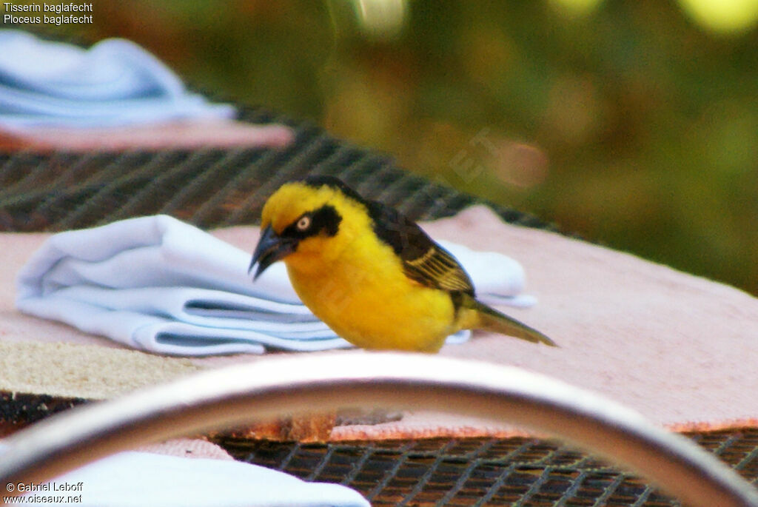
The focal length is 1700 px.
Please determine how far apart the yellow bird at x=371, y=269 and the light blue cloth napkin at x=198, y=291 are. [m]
0.073 m.
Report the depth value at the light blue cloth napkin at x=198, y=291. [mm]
709 mm.
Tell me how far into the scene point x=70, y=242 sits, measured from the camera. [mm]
755 mm.
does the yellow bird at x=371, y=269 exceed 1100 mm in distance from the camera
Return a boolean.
False
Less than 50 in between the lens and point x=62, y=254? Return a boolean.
True
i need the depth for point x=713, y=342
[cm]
73.8 cm.
